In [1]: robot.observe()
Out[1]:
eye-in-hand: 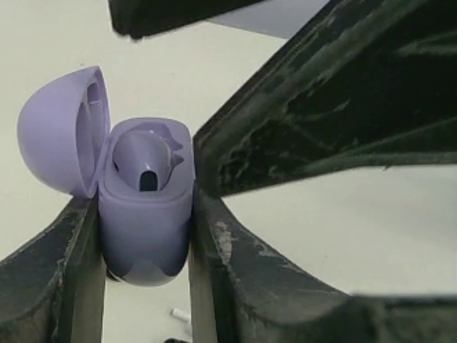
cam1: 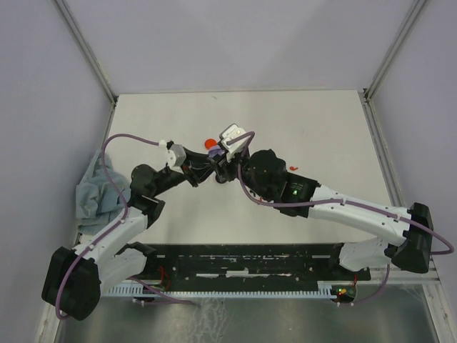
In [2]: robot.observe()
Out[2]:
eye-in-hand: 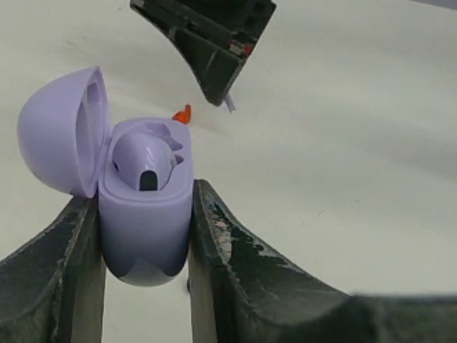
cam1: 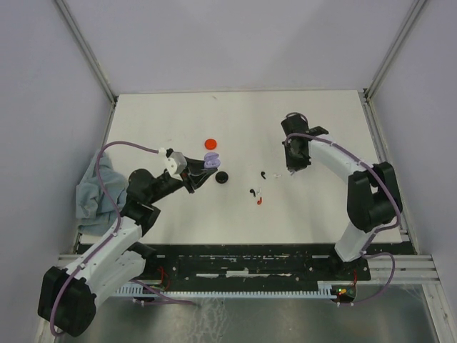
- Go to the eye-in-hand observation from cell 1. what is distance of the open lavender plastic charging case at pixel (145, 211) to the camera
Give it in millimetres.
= 107
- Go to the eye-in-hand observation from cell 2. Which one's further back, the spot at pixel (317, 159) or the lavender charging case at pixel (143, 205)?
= spot at pixel (317, 159)
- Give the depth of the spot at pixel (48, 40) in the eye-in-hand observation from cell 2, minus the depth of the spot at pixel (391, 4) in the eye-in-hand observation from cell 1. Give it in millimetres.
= 542
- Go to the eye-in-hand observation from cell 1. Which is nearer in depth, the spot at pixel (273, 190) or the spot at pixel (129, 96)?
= spot at pixel (273, 190)
